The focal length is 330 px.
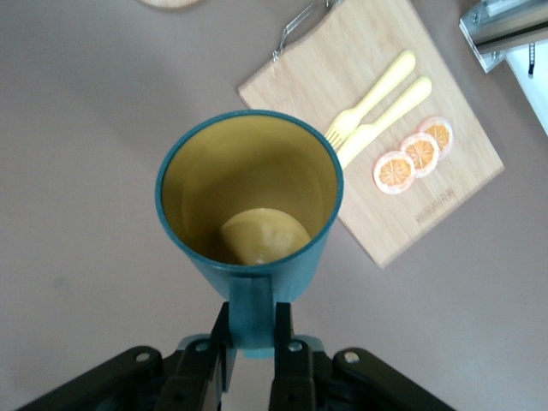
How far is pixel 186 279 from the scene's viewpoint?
0.486 meters

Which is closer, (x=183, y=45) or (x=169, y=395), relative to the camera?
(x=169, y=395)

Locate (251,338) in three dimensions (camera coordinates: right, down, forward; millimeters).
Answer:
(-10, 50, 128)

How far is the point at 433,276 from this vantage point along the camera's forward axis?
1.784ft

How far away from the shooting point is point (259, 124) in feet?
0.528

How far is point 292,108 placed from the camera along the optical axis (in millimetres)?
429

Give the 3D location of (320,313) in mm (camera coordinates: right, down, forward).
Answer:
(71, 168, 533)

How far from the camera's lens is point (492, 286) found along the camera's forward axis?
0.566 meters

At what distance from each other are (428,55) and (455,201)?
0.216 metres

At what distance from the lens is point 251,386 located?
55.1cm

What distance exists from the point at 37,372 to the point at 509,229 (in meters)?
0.770

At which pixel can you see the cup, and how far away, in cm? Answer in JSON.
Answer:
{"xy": [248, 193], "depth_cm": 20.5}

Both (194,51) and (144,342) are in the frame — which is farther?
(144,342)

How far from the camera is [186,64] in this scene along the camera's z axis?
413mm

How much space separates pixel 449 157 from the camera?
47.7cm

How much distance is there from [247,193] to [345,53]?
11.99 inches

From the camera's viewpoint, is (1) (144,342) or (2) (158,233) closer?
(2) (158,233)

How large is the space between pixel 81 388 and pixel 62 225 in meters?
0.418
